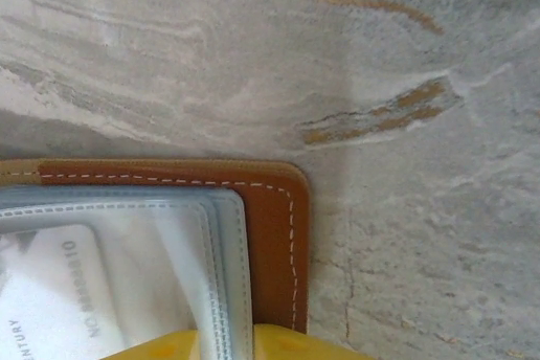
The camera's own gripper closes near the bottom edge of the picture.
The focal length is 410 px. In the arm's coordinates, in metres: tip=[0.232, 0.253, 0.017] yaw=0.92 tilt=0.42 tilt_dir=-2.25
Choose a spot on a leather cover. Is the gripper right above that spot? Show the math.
Leather cover: at (274, 193)
Going straight down, the gripper lands at: (227, 345)
Gap right in the picture ≈ 0.010 m
Gap up in the picture ≈ 0.039 m
Picture right, in the arm's axes = (cos(yaw), sin(yaw)) = (cos(0.92), sin(0.92)) = (0.606, 0.796)
Picture up, in the arm's axes = (-sin(yaw), cos(yaw)) = (-0.796, 0.606)
Move = gap right × picture right + gap up × picture up = 0.010 × (0.606, 0.796) + 0.039 × (-0.796, 0.606) = (-0.025, 0.032) m
New position = tip + move = (0.232, 0.253) + (-0.025, 0.032) = (0.207, 0.285) m
Length of the move = √((-0.025)² + 0.032²) = 0.041 m
Lined up (within 0.02 m)? 0.041 ≥ 0.02, so no
